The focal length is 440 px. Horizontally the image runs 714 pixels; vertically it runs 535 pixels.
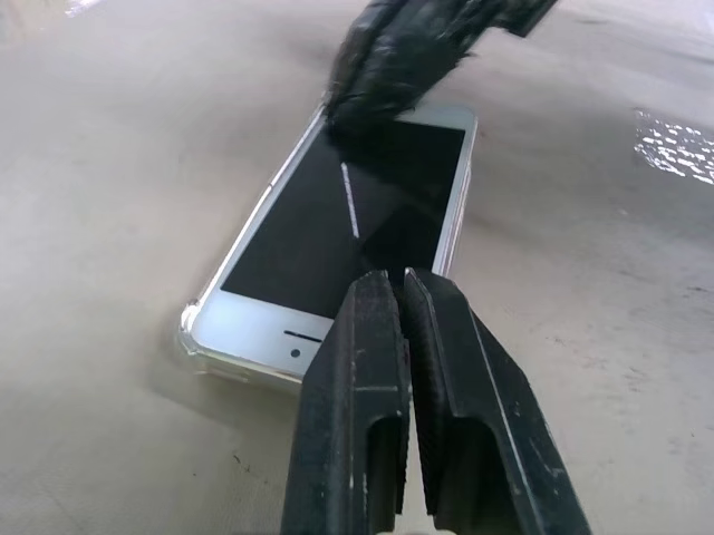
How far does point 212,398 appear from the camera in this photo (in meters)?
0.104

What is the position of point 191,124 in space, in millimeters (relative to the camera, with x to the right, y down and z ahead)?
(-62, -54, 163)

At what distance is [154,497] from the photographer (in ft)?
0.298

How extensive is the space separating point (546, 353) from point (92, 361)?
0.388 ft

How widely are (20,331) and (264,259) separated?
64 mm

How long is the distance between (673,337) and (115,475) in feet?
0.501

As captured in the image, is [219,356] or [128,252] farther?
[128,252]

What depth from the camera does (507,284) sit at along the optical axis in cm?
13.4

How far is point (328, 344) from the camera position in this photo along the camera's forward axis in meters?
0.070

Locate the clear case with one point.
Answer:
(192,349)

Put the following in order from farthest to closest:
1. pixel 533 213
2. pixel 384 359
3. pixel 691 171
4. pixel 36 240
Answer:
pixel 691 171
pixel 533 213
pixel 36 240
pixel 384 359

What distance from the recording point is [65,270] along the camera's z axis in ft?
0.399

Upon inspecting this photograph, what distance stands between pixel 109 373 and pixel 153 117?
0.103 m

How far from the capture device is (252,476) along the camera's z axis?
0.310 feet

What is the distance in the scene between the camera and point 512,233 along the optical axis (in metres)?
0.147

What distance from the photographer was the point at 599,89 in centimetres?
22.0

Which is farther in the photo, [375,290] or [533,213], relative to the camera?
[533,213]

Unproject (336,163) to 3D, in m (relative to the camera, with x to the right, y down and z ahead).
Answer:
(-0.007, -0.036, 0.149)
